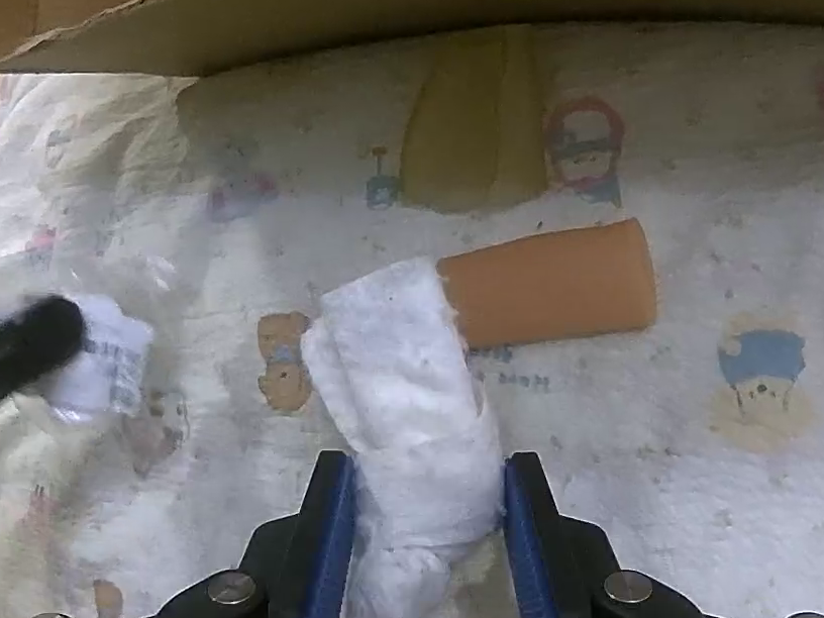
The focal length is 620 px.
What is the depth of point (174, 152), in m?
0.198
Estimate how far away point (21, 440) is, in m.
0.223
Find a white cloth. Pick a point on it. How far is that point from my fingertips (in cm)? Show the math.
Where the fingertips would meet: at (435, 487), depth ≈ 12.9 cm
White cloth: at (382, 350), depth ≈ 11.4 cm
Forward = object depth − fingertip depth = 11.4 − 12.9 = -1.5 cm
Right of the fingertips ≈ -1.0 cm
Down from the fingertips ≈ -3.0 cm
Total distance = √(forward² + right² + down²) = √((-1.5)² + (-1.0)² + (-3.0)²) = 3.5 cm
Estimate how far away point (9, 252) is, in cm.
24.2
